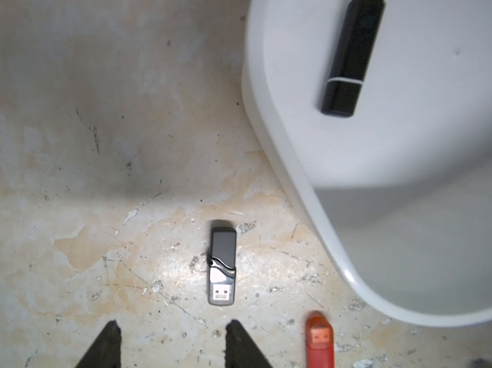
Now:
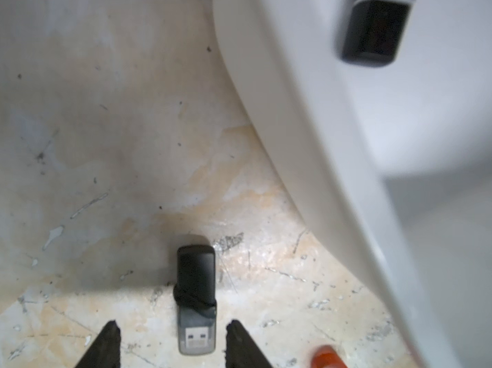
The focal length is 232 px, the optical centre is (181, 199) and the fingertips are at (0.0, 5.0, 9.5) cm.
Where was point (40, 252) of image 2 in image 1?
[121, 226]
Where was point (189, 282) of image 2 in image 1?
[218, 252]
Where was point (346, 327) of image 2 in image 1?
[332, 297]
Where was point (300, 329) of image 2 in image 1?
[297, 296]
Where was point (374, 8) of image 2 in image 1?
[338, 85]
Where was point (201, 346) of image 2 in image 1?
[224, 299]
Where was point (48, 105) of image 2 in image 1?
[137, 134]
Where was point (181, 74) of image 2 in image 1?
[219, 118]
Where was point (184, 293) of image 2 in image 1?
[213, 261]
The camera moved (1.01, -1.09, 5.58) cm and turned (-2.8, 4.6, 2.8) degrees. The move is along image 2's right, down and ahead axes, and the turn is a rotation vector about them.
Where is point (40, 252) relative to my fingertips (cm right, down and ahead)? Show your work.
Match in image 1: (121, 226)
Lens distortion: small
Corrected for the turn = (121, 226) rotated by (2.8, -4.6, -2.8) degrees = (102, 218)
Parallax in x = 102 - 40 = 62 px
Pixels from centre = 102 - 181 = -79 px
Depth = (focal length × move right - pixels from centre × move ahead) / parallax = (232 × 1.01 - (-79) × 5.58) / 62 = (234.32 - (-440.82)) / 62 = 675.14 / 62 = 10.9 cm
Right of the camera ≈ -6.6 cm
Down from the camera ≈ 2.3 cm
Offset = (right, down, depth) - fingertips = (-6.6, 2.3, 10.9) - (0.0, 5.0, 9.5) = (-6.6, -2.7, 1.4) cm
If I closed now, would that point be between the fingertips? no
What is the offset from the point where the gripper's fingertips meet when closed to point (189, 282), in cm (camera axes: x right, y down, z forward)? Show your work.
Match in image 1: (218, 252)
Lens distortion: small
Corrected for the turn = (218, 252) rotated by (2.8, -4.6, -2.8) degrees = (201, 238)
Parallax in y = 238 - 282 = -44 px
Pixels from centre = 238 - 199 = 39 px
Depth = (focal length × move down - pixels from centre × move ahead) / parallax = (232 × (-1.09) - 39 × 5.58) / (-44) = (-252.88 - 217.62) / (-44) = -470.5 / (-44) = 10.7 cm
Right of the camera ≈ 0.4 cm
Down from the camera ≈ 3.6 cm
Offset = (right, down, depth) - fingertips = (0.4, 3.6, 10.7) - (0.0, 5.0, 9.5) = (0.4, -1.4, 1.2) cm
If I closed now, would that point be between the fingertips? no
